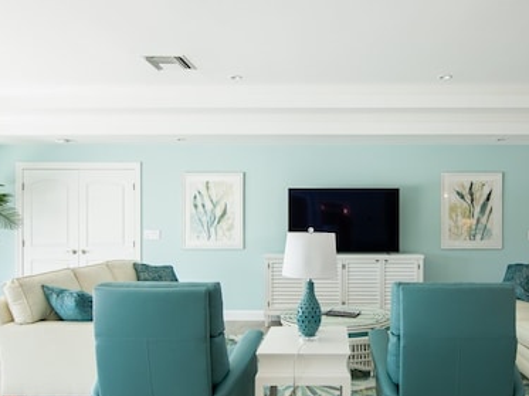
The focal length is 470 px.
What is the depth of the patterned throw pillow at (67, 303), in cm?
335.2
